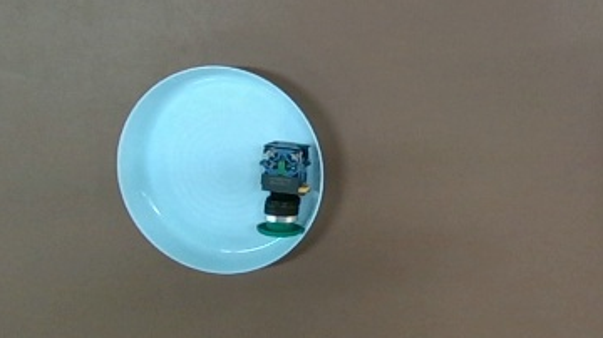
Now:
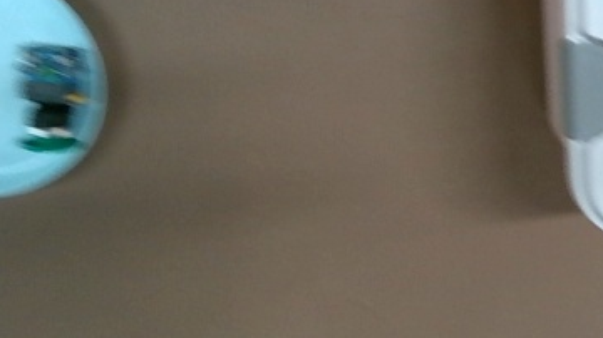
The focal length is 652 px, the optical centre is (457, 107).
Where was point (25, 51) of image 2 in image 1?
[266, 148]
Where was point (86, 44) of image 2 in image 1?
[310, 141]
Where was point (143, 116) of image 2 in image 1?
[355, 205]
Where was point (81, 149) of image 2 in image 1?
[300, 232]
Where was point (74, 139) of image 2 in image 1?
[295, 224]
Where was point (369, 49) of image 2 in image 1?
[560, 145]
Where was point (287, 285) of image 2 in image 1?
out of view
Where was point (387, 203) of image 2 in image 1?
[576, 296]
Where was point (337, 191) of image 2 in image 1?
[527, 282]
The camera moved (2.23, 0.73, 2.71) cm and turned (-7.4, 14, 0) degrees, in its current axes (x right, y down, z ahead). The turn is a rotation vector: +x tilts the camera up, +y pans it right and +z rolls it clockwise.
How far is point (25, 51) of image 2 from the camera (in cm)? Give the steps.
Match in image 1: (266, 148)
Lens distortion: small
Corrected for the turn = (266, 148) rotated by (7.4, -14, 0) degrees = (75, 63)
Shift in x = 75 - 25 = 50 px
Pixels from centre = 75 - 457 = -382 px
Depth = (focal length * move right - pixels from centre * move ahead) / shift = (652 * 2.23 - (-382) * 2.71) / 50 = (1453.96 - (-1035.22)) / 50 = 2489.18 / 50 = 49.8 cm
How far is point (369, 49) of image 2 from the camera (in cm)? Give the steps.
Match in image 1: (560, 145)
Lens distortion: small
Corrected for the turn = (560, 145) rotated by (7.4, -14, 0) degrees = (399, 60)
Shift in x = 399 - 369 = 30 px
Pixels from centre = 399 - 457 = -58 px
Depth = (focal length * move right - pixels from centre * move ahead) / shift = (652 * 2.23 - (-58) * 2.71) / 30 = (1453.96 - (-157.18)) / 30 = 1611.14 / 30 = 53.7 cm
